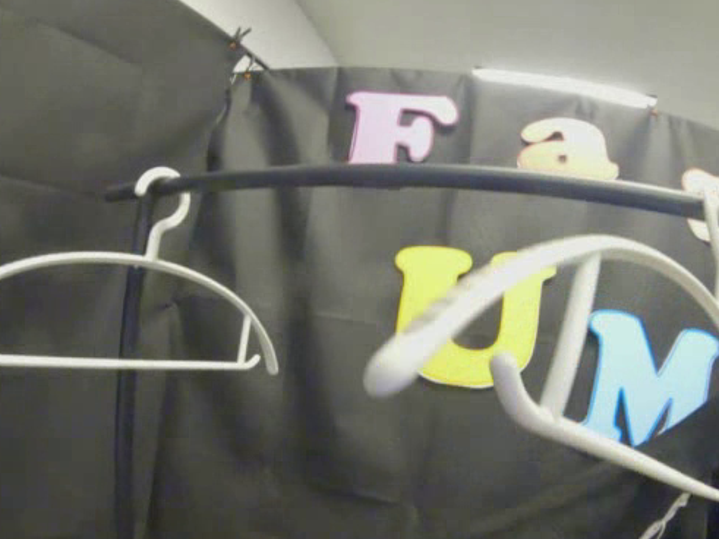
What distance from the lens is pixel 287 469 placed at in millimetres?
926

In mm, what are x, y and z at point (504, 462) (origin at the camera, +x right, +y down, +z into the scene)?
(304, 420, 833)

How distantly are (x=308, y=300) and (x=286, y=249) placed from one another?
0.150 m

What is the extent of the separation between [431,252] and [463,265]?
0.250 ft

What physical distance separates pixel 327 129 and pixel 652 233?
0.829 metres

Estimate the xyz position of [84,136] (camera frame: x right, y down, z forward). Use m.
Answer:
(-0.544, -0.343, 0.816)

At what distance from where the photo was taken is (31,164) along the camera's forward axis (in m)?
0.693

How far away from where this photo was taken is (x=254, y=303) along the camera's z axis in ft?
3.414

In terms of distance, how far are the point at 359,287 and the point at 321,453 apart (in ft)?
1.358

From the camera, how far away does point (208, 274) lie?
1081 mm

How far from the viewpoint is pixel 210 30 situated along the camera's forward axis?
121.1 cm

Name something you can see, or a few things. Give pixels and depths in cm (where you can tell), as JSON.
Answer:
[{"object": "white hanger", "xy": [585, 334]}, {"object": "black rail", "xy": [423, 180], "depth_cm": 30.7}]

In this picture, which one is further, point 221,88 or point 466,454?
point 221,88

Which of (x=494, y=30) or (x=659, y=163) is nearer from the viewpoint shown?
(x=659, y=163)

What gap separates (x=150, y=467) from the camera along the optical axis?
984 mm

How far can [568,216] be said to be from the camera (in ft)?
3.086

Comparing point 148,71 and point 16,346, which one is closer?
point 16,346

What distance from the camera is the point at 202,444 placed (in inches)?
38.54
